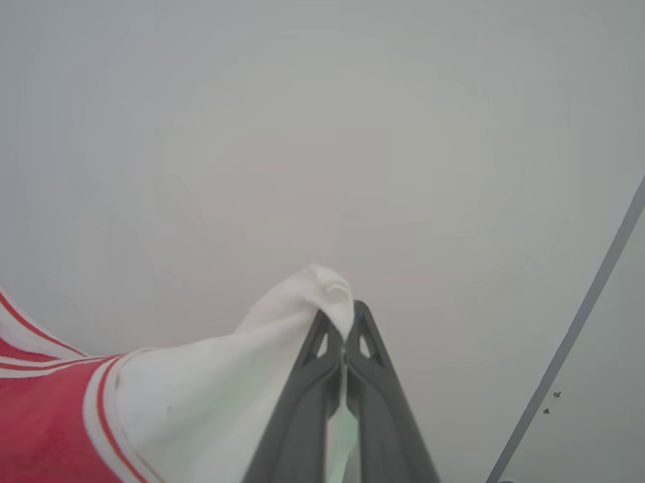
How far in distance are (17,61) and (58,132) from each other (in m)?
0.099

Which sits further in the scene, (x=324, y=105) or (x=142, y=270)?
(x=142, y=270)

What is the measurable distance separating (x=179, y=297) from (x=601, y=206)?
1.777ft

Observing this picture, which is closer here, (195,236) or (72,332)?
(195,236)

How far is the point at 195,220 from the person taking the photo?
1.522 feet

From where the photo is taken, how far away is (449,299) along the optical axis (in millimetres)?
451

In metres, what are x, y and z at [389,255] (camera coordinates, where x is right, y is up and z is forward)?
(0.084, -0.018, 0.444)

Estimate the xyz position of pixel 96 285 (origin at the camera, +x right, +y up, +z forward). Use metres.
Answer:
(-0.324, -0.064, 0.523)

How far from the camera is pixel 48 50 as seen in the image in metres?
0.438

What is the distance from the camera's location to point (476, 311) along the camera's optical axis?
45.1 centimetres

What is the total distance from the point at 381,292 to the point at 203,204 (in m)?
0.251

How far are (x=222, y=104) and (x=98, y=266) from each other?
0.947ft

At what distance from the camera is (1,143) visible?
0.469 m

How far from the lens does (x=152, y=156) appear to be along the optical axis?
0.451m

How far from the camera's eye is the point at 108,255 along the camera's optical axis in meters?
0.500

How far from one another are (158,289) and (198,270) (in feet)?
0.242

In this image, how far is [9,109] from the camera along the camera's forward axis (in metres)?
0.460

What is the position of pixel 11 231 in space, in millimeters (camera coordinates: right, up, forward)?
(-436, 15, 510)

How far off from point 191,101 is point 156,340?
0.347 metres

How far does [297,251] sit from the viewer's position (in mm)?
459
